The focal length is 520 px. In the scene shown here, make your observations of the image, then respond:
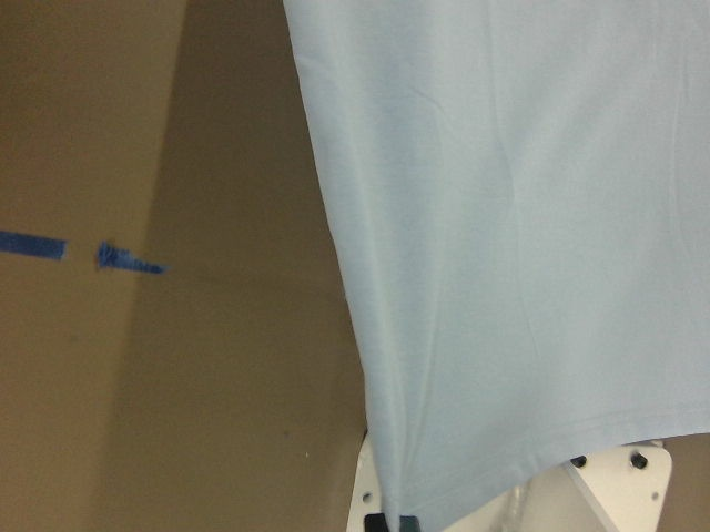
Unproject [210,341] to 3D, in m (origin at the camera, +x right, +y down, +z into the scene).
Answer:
(-0.079, 0.040, 0.282)

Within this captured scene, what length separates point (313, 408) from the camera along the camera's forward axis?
1.003ft

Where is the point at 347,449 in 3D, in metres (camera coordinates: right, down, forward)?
(-0.005, 0.111, 0.316)

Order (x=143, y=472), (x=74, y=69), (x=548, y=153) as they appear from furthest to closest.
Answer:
(x=548, y=153), (x=143, y=472), (x=74, y=69)

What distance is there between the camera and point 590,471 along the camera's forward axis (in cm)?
37.7

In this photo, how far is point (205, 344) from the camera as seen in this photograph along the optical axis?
0.924ft

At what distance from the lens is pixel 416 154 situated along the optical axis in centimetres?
26.3

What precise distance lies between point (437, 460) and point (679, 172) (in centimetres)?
27.4

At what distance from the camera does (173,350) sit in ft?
0.907

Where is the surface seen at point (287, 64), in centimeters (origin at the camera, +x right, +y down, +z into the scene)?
(-3.7, -11.1, 27.9)

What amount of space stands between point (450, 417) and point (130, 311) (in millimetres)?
169

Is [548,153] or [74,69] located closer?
[74,69]

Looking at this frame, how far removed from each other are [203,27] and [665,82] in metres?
0.299

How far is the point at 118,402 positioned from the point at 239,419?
0.064 meters

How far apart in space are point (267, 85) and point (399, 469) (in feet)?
0.666

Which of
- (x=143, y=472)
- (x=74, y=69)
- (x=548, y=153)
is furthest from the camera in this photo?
(x=548, y=153)

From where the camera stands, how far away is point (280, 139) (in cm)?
28.2

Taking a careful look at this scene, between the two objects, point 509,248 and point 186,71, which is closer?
point 186,71

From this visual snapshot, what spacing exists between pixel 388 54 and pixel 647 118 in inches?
7.69

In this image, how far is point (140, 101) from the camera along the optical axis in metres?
0.257

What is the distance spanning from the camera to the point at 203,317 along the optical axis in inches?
11.01

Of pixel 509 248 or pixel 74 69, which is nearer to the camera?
pixel 74 69

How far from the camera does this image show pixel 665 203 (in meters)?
0.348
